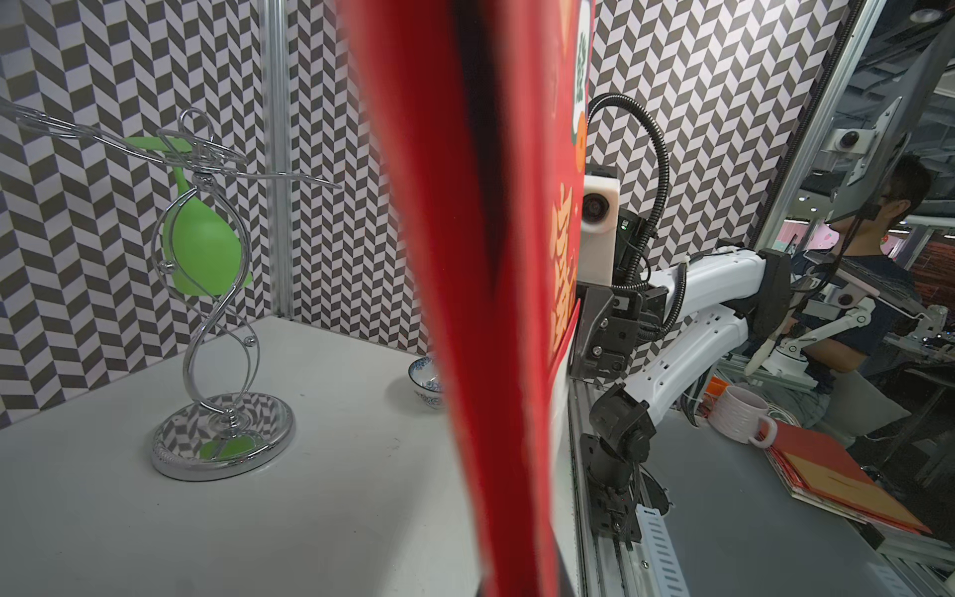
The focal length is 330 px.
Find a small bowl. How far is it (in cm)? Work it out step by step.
Pixel: (429, 392)
Endpoints: (418, 359), (434, 408)
Size in pixels = sqrt((434 - 418)^2 + (408 - 359)^2) = 52 px
Physical size ≈ 9.7 cm
Distance from the camera = focal length * physical size / size in pixels = 330 * 9.7 / 52 = 61.6 cm
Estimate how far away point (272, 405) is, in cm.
49.4
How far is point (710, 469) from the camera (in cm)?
62.9
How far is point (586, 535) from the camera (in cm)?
44.7
